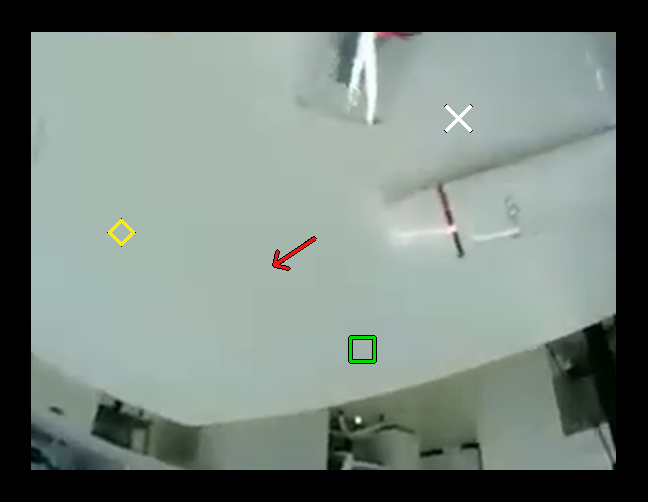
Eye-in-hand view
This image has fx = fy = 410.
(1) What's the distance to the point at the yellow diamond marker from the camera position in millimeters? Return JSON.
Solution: {"result_mm": 276}
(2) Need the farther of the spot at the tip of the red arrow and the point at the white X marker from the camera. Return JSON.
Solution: {"result": "spot at the tip of the red arrow"}
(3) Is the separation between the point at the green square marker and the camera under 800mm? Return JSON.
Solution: {"result": true}
